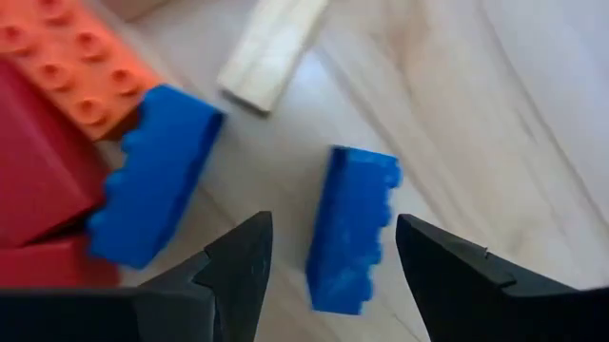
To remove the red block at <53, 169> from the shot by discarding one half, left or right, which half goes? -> left
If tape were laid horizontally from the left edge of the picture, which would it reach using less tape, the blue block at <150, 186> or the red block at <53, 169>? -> the red block
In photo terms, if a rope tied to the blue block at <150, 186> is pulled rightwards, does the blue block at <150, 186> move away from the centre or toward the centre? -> toward the centre
